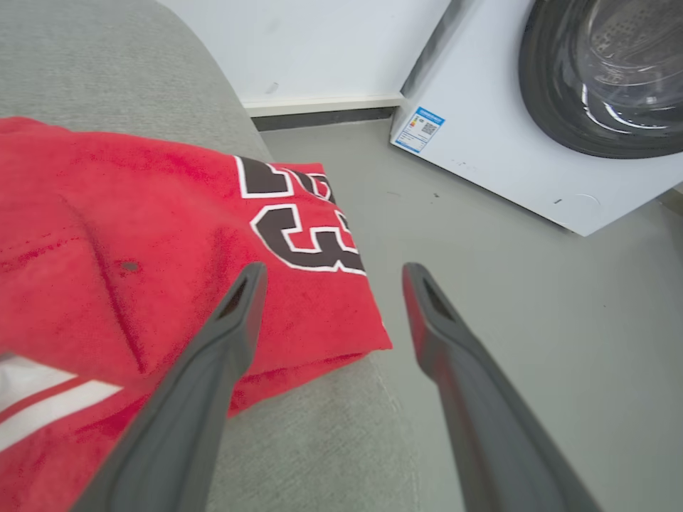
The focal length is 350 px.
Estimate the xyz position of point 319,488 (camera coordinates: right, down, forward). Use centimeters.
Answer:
(-1.0, 10.8, 16.1)

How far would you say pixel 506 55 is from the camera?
79.1 centimetres

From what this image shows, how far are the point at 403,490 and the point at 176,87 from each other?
0.297 meters

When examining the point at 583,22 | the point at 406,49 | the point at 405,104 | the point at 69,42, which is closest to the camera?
the point at 69,42

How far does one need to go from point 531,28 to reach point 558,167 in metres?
0.380

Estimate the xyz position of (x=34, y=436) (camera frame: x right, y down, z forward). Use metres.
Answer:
(-0.109, 0.064, 0.116)

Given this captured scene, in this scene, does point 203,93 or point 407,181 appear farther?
point 407,181

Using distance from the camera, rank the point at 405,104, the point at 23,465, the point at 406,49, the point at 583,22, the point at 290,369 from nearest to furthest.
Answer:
the point at 23,465, the point at 290,369, the point at 583,22, the point at 406,49, the point at 405,104

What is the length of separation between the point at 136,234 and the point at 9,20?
0.684ft

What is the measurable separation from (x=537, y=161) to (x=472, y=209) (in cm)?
21.2

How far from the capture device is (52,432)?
0.118 m

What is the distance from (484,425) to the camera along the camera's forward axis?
6.5 cm

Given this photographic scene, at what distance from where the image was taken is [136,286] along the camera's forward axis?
0.488 ft

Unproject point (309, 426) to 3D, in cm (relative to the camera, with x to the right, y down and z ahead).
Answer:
(-1.6, 8.4, 17.2)

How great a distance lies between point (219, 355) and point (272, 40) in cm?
68.6

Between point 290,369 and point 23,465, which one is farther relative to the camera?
point 290,369

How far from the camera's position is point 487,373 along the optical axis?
0.242 feet

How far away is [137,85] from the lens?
23.4cm

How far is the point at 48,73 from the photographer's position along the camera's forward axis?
0.205 m

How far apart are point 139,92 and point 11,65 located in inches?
2.85

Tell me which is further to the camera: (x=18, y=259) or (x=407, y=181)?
(x=407, y=181)

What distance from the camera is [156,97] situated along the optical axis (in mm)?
236

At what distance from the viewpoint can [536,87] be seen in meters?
0.764
